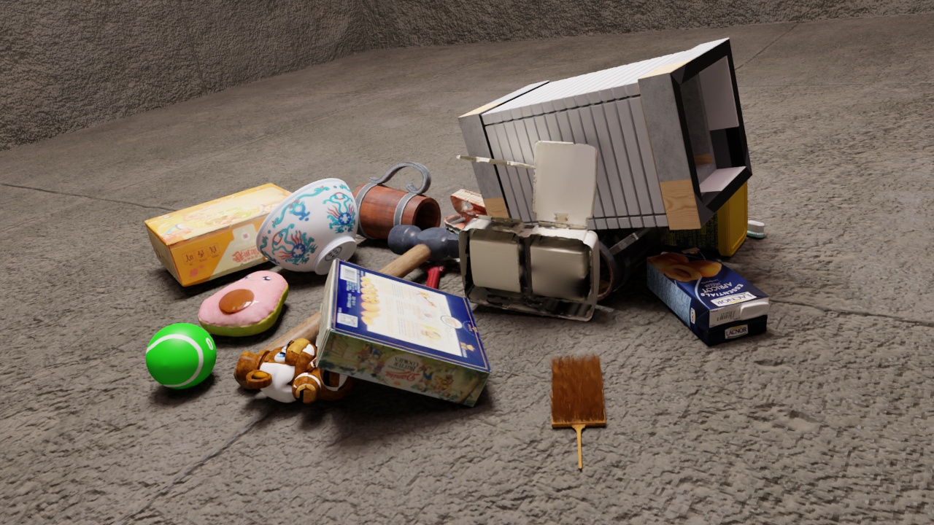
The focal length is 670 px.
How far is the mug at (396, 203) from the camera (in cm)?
94.2
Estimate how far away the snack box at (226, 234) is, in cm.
95.7
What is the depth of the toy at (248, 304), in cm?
77.7
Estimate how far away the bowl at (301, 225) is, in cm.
87.6
